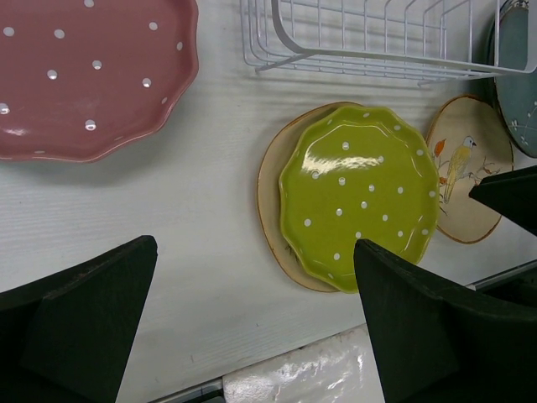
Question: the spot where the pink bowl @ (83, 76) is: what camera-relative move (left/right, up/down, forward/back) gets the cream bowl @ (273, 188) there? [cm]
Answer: 13.7 cm left, 7.5 cm up, 8.6 cm back.

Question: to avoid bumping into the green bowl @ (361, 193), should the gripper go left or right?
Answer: Left.

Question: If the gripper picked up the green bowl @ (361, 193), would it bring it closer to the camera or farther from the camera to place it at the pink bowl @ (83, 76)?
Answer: Closer.

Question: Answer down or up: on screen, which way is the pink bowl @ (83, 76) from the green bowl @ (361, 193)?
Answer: Up.

